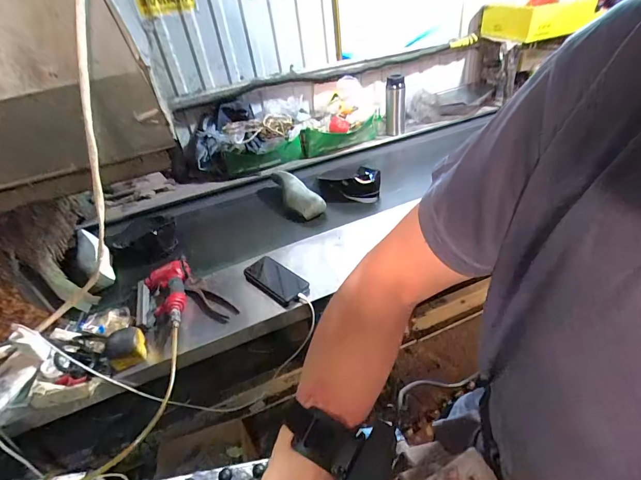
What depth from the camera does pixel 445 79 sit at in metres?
1.63

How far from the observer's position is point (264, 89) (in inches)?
57.09

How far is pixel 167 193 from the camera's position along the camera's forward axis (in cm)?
142.3

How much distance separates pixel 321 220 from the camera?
1253 mm

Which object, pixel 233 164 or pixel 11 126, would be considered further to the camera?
pixel 233 164

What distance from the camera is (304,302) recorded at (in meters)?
0.89

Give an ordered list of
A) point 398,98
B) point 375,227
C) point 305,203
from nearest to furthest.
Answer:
point 375,227 → point 305,203 → point 398,98

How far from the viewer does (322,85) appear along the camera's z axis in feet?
5.05

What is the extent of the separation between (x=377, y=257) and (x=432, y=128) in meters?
1.36

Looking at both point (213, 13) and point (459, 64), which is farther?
point (459, 64)

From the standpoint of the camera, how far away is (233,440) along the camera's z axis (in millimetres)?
1331

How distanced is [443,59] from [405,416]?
152.9cm

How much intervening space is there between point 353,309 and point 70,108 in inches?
25.07

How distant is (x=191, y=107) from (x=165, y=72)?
140 mm

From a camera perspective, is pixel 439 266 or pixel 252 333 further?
pixel 252 333

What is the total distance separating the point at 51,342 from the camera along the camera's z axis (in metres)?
0.77

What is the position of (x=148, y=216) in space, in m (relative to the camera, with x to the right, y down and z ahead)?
(-0.601, -0.082, 1.281)

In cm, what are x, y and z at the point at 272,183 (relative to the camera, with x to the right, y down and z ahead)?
(-18.9, -22.2, 143.3)

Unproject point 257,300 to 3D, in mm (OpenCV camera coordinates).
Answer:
(-158, 152, 915)

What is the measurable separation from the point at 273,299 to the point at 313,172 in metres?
0.72

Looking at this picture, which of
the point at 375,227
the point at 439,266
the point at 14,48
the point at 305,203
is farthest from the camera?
the point at 305,203

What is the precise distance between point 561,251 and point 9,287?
0.98 m

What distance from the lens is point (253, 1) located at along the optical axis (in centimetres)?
138.6
